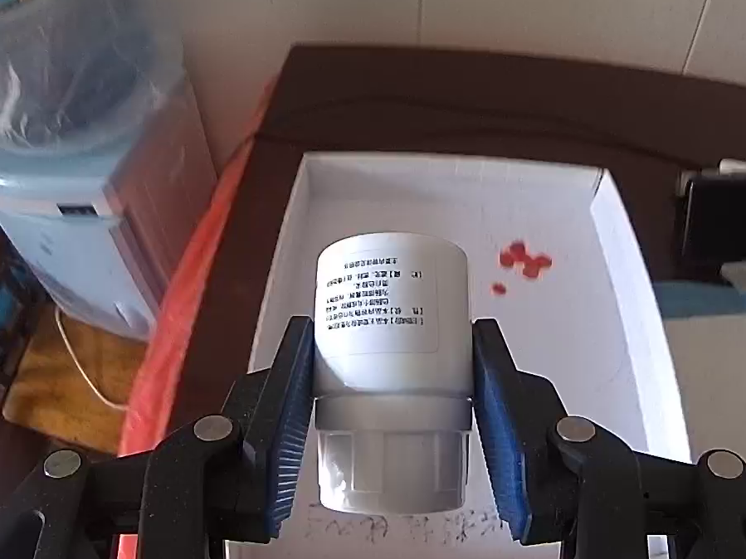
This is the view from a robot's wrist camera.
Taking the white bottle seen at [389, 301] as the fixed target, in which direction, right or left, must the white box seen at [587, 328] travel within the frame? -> left
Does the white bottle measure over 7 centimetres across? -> no
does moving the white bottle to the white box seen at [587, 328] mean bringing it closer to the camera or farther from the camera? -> farther
